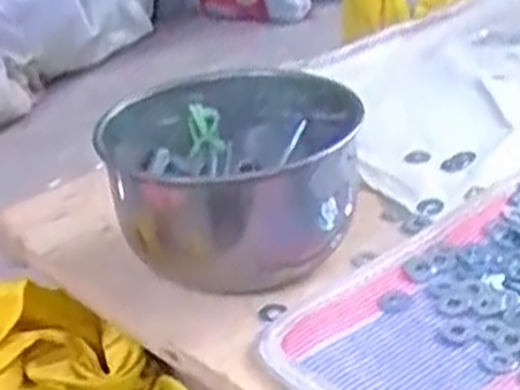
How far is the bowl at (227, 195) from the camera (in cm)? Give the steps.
Opposite edges: (95, 151), (356, 151)
Real span ≈ 17.4 cm
Span in pixels = 356 - 95 = 261 px
Focal length ≈ 910 px
Distance from the camera = focal length · real span / span in pixels = 910 · 17.4 / 261 = 60.7 cm
